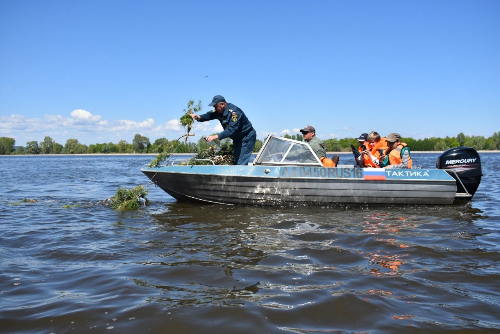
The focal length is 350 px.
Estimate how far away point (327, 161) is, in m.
8.586
